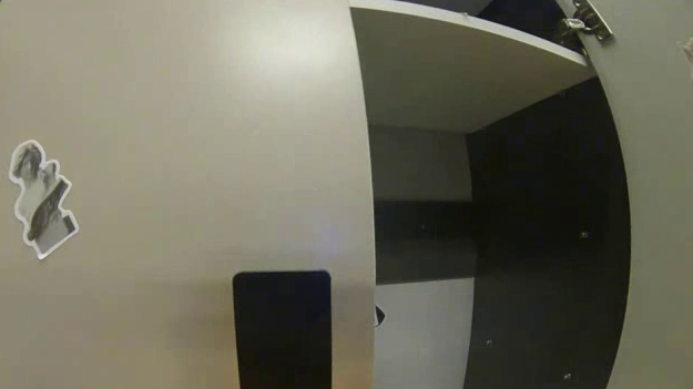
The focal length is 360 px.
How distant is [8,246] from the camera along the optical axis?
108 millimetres

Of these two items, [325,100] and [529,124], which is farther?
[529,124]

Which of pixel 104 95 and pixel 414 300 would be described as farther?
pixel 414 300

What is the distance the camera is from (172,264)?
129mm

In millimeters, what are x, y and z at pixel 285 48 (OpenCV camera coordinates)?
(-26, -82, 158)

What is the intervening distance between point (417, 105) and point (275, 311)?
339mm

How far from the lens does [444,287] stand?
1.548 feet

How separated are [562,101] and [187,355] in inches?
15.43

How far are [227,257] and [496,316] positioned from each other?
1.326 feet

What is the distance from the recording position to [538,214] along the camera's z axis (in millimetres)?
357

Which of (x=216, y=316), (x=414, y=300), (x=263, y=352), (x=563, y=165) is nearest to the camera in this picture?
(x=263, y=352)

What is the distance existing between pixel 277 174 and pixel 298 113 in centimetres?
3.3

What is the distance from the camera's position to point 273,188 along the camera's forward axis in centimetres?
14.5

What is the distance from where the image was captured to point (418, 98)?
1.190 ft

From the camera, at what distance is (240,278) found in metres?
0.10

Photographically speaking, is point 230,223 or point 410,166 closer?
point 230,223

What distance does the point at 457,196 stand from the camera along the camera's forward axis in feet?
1.62

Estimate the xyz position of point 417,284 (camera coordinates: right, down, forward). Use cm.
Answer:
(9.9, 13.5, 46.2)

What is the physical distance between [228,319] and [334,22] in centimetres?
17.3

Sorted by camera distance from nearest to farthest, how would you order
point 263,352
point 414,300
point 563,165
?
1. point 263,352
2. point 563,165
3. point 414,300

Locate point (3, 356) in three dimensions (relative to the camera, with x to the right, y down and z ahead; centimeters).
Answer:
(-16.9, 8.2, 9.5)

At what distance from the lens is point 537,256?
354 millimetres

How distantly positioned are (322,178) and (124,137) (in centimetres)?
9.0
